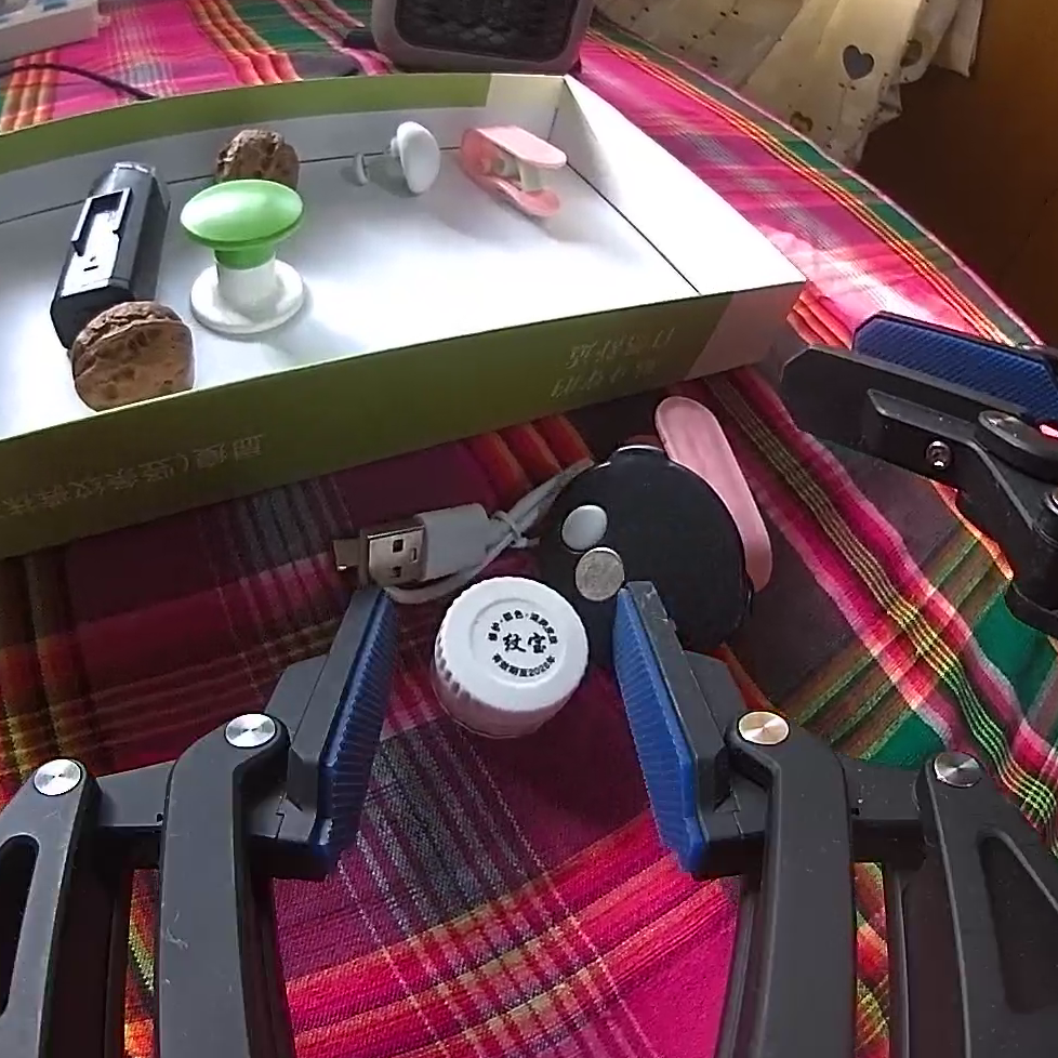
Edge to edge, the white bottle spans 0.026 m.
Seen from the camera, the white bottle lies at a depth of 0.110 m.
